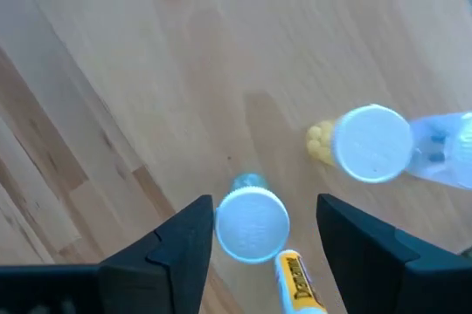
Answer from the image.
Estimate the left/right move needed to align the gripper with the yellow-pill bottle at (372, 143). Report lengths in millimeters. Right 33 millimeters.
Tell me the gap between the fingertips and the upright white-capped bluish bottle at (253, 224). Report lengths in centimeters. Approximately 1.5 centimeters.
